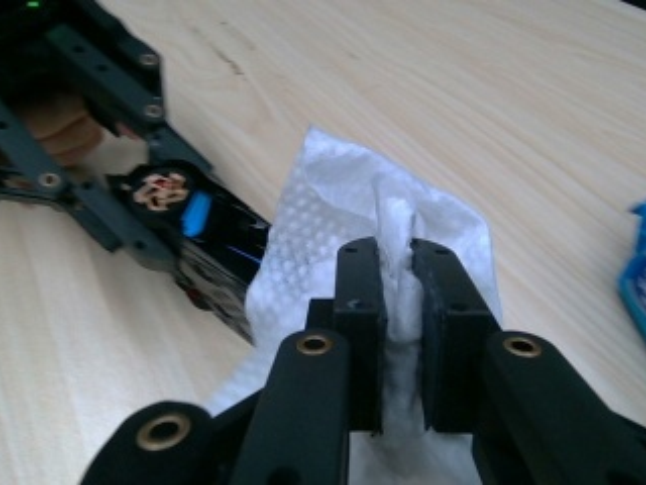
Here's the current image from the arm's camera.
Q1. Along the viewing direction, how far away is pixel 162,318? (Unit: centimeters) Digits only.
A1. 19.4

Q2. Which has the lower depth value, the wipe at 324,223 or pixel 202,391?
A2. wipe at 324,223

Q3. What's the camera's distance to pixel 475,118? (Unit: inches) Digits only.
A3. 10.8

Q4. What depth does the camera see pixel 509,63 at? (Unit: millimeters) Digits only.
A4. 316

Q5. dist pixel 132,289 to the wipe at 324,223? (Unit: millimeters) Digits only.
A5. 122

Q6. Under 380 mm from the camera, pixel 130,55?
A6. yep

